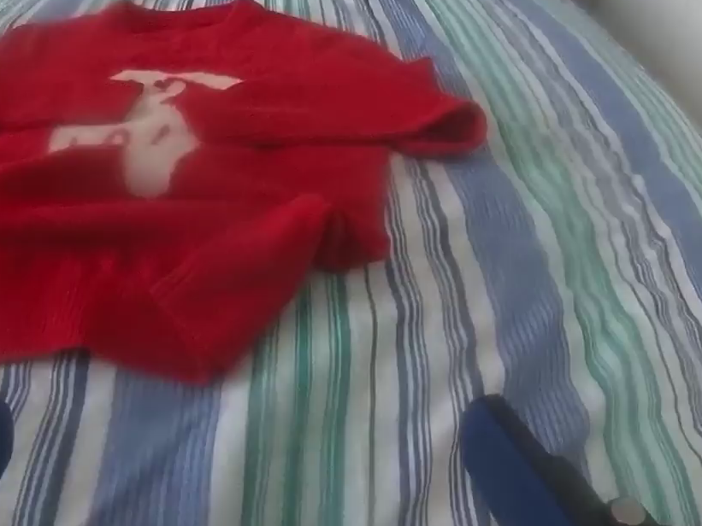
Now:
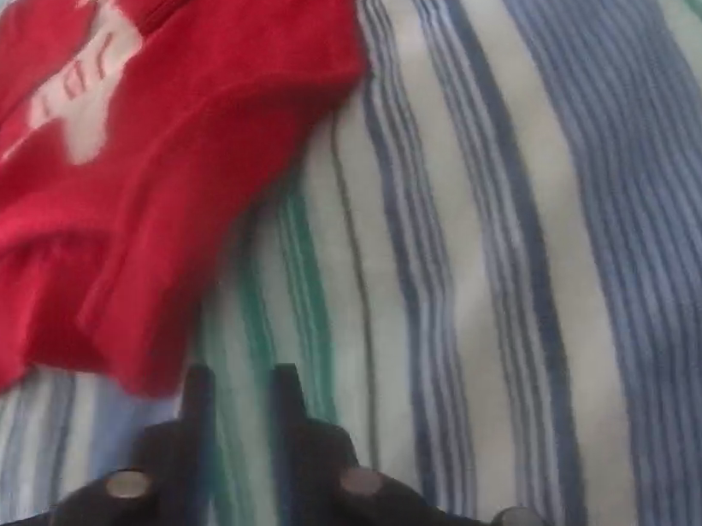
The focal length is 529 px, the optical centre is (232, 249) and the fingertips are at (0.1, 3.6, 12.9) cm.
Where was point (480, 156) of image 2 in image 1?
[457, 357]
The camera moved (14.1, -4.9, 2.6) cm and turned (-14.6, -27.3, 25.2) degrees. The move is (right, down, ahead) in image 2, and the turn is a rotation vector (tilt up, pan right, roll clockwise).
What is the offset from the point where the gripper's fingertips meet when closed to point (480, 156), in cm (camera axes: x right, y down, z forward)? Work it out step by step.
Same point in image 1: (457, 357)
Lens distortion: noticeable, but triangulation still works here
Corrected for the turn = (457, 357) rotated by (14.6, 27.3, -25.2) degrees = (871, 12)
Disparity in x = 871 − 480 = 391 px
Pixels from centre = 871 − 232 = 639 px
Depth = (focal length × move right − pixels from centre × move ahead) ÷ disparity = (529 × 14.1 − 639 × 2.6) ÷ 391 = (7458.9 − 1661.4) ÷ 391 = 5797.5 ÷ 391 = 14.8 cm
Right of the camera ≈ 7.6 cm
Down from the camera ≈ -2.8 cm
Offset = (right, down, depth) − fingertips = (7.6, -2.8, 14.8) − (0.1, 3.6, 12.9) = (7.5, -6.4, 1.9) cm
Between the fingers? no
